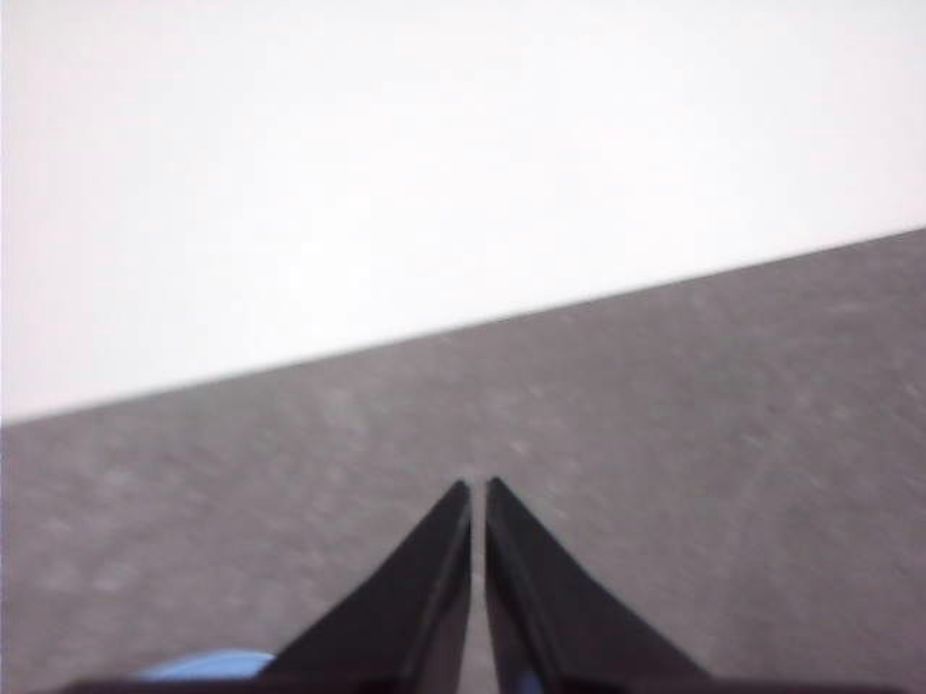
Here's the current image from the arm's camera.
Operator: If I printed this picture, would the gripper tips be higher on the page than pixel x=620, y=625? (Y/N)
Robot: Y.
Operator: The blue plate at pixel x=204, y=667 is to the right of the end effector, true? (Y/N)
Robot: N
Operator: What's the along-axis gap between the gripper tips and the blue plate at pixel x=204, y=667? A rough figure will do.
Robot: 16 centimeters ahead.
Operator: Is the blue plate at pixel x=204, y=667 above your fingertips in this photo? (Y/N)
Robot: N.
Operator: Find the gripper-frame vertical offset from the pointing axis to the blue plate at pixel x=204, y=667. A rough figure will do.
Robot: Move 21 centimeters down.
